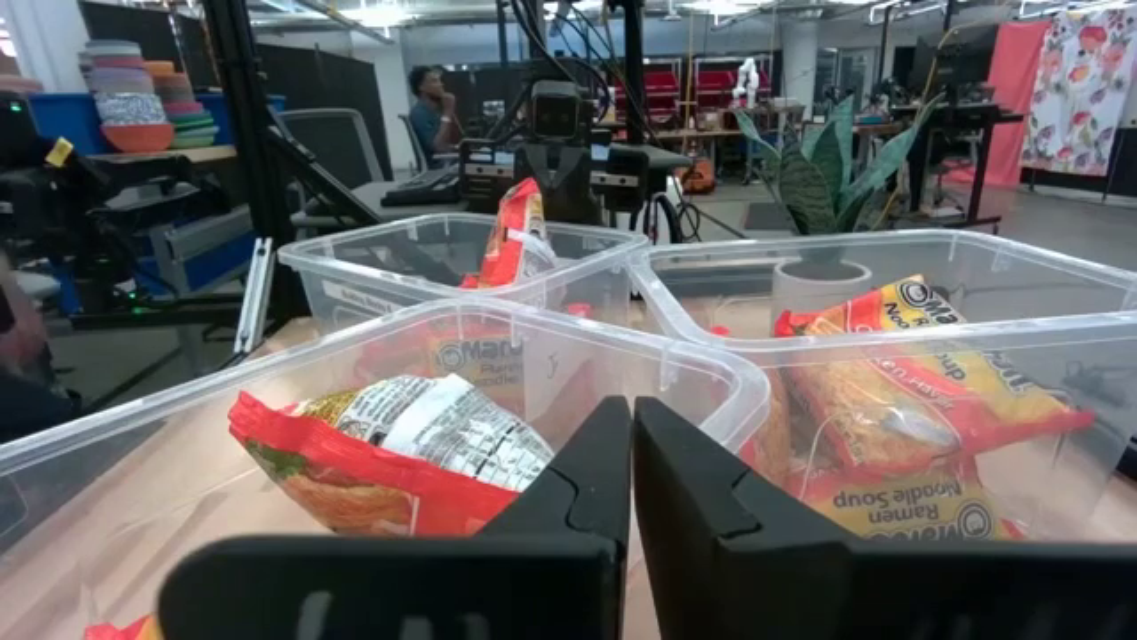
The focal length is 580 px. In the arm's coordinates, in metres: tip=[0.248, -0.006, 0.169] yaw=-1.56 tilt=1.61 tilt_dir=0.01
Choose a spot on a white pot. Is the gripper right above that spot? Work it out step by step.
White pot: pixel (814, 285)
Spot straight below the gripper: (631, 558)
Gap right in the picture ≈ 0.166 m
Gap up in the picture ≈ 0.321 m
Picture right, in the arm's axes = (cos(yaw), sin(yaw)) = (cos(-1.56), sin(-1.56)) = (0.011, -1.000)
Picture up, in the arm's axes = (-sin(yaw), cos(yaw)) = (1.000, 0.011)
Move = gap right × picture right + gap up × picture up = 0.166 × (0.011, -1.000) + 0.321 × (1.000, 0.011) = (0.323, -0.162) m
New position = tip + move = (0.248, -0.006) + (0.323, -0.162) = (0.571, -0.168) m
Distance to move = √(0.323² + (-0.162)²) = 0.361 m
Lined up (within 0.02 m)? 0.361 ≥ 0.02, so no
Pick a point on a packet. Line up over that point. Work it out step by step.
Packet: pixel (910, 408)
Spot straight below the gripper: (631, 558)
Gap right in the picture ≈ 0.143 m
Gap up in the picture ≈ 0.144 m
Picture right, in the arm's axes = (cos(yaw), sin(yaw)) = (cos(-1.56), sin(-1.56)) = (0.011, -1.000)
Picture up, in the arm's axes = (-sin(yaw), cos(yaw)) = (1.000, 0.011)
Move = gap right × picture right + gap up × picture up = 0.143 × (0.011, -1.000) + 0.144 × (1.000, 0.011) = (0.146, -0.141) m
New position = tip + move = (0.248, -0.006) + (0.146, -0.141) = (0.394, -0.147) m
Distance to move = √(0.146² + (-0.141)²) = 0.203 m
Lined up before moving (within 0.02 m)? 0.203 ≥ 0.02, so no
